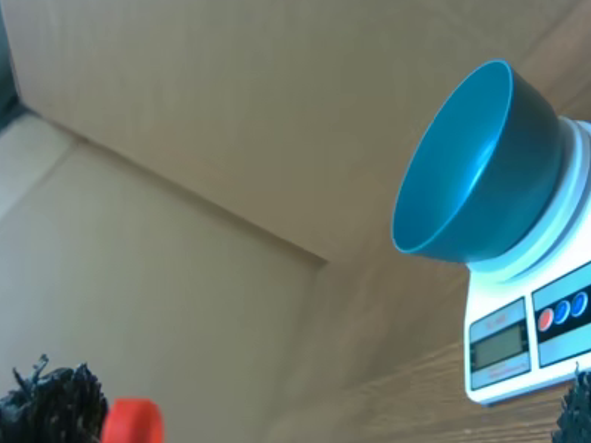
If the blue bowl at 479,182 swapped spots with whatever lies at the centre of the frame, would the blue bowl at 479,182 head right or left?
left
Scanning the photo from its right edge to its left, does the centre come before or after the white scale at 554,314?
after
